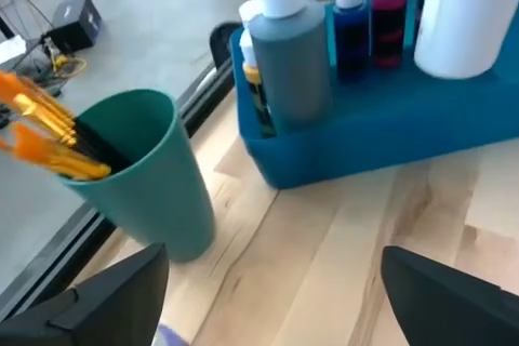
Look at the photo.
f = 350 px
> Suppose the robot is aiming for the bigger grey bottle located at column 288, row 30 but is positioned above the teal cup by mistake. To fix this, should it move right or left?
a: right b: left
a
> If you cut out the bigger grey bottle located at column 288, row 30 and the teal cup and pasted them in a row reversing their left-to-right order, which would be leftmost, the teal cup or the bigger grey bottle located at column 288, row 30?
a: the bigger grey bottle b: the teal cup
a
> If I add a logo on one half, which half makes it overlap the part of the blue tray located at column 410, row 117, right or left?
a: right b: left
a
